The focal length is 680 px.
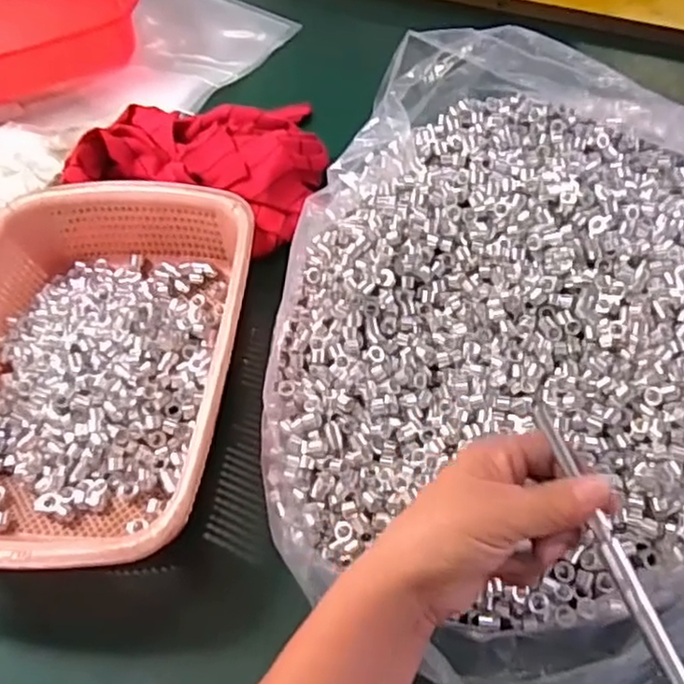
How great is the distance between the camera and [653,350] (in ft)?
1.488

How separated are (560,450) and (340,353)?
0.181m

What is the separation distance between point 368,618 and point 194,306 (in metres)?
0.303

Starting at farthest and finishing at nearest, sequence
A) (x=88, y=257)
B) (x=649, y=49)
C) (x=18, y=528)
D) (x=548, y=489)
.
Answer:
(x=649, y=49)
(x=88, y=257)
(x=18, y=528)
(x=548, y=489)

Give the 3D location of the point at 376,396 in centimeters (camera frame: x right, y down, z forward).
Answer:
(2.4, 3.7, 47.7)

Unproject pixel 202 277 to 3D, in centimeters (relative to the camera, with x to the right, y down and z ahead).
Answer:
(-11.7, -5.5, 57.8)

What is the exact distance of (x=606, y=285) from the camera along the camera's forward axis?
478 mm

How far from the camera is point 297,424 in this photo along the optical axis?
467 millimetres

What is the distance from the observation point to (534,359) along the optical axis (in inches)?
19.03

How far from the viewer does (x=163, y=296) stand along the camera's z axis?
56.5cm

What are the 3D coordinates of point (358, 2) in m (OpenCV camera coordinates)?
(0.021, -0.420, 0.818)

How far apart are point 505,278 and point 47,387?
343mm

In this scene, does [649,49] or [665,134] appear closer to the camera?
[665,134]

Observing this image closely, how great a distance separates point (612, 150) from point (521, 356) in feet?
0.648

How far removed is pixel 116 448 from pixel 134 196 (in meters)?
0.209

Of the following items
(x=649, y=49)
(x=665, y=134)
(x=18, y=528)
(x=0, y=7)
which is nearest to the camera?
(x=18, y=528)

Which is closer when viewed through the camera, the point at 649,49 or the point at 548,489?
the point at 548,489

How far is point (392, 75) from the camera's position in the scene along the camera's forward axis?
1.624 feet

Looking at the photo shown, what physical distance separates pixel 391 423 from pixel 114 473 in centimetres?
19.7

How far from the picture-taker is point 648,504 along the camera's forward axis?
426 mm

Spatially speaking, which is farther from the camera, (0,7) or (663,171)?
(0,7)

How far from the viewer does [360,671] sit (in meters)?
0.343

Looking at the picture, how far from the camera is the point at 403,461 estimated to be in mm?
460
